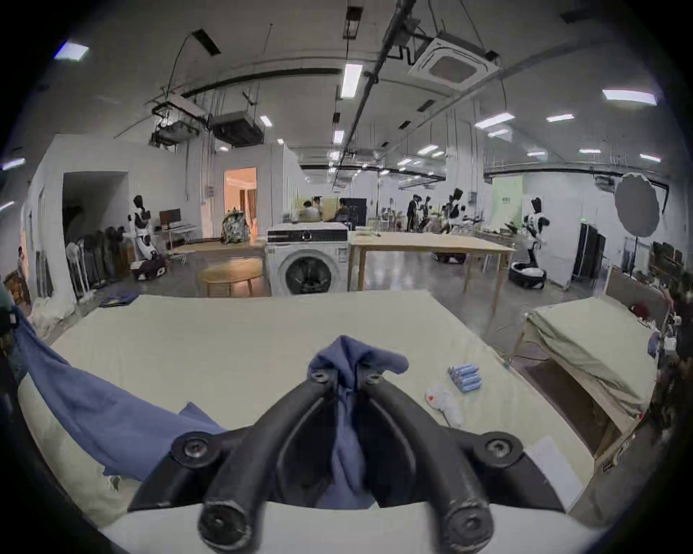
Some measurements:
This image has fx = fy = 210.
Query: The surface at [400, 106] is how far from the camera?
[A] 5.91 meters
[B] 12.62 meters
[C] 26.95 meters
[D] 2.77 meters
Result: [A] 5.91 meters
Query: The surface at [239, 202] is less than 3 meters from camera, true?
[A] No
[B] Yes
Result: [A] No
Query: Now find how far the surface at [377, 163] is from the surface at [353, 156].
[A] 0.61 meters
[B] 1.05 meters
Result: [B] 1.05 meters
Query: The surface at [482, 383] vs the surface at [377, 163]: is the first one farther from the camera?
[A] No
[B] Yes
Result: [A] No
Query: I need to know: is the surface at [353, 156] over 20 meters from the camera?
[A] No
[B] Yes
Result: [A] No
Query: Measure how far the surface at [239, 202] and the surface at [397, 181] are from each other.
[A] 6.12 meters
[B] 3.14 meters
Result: [A] 6.12 meters
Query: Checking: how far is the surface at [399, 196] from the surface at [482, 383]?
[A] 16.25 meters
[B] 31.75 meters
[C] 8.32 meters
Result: [C] 8.32 meters
